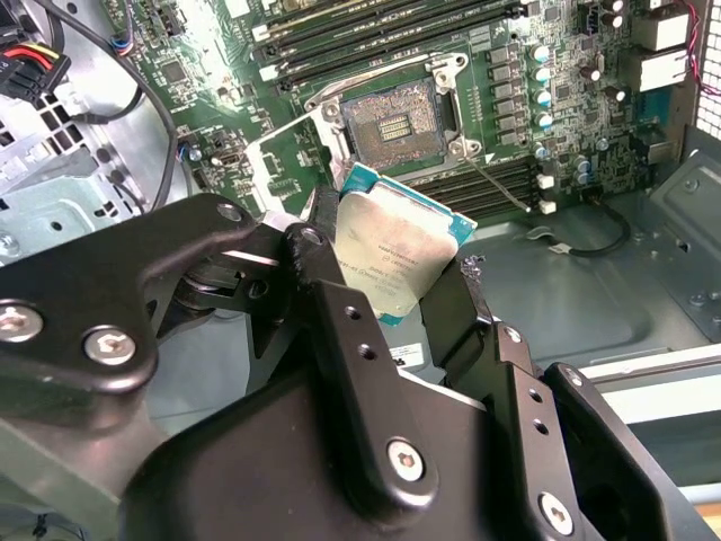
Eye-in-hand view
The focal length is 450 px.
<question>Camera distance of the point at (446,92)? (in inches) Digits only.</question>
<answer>10.7</answer>
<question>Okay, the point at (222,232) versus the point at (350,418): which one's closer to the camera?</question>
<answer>point at (350,418)</answer>
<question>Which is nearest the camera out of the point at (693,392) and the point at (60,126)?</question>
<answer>point at (693,392)</answer>
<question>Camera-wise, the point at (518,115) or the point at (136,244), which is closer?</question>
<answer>point at (136,244)</answer>
